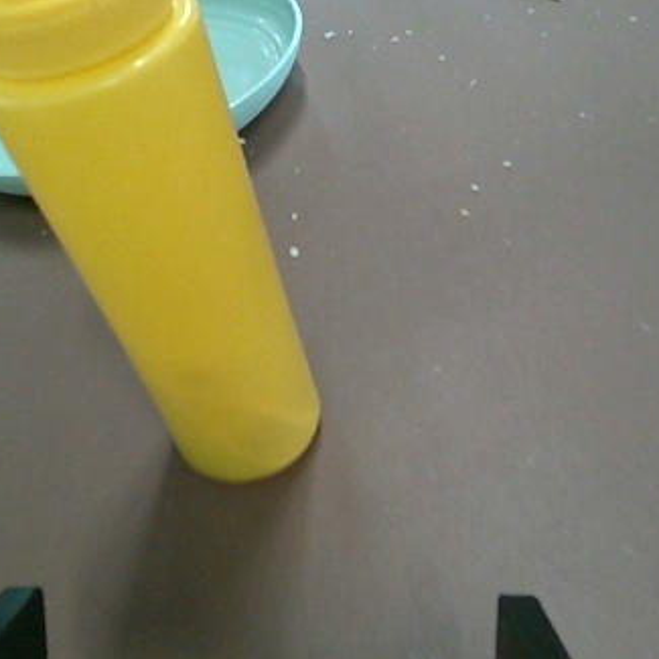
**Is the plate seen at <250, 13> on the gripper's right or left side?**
left

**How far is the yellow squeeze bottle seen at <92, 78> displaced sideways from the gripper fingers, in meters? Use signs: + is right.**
-0.031

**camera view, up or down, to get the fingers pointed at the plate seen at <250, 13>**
up

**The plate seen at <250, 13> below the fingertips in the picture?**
no

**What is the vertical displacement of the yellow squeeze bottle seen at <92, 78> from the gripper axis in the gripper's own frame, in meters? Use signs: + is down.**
-0.106

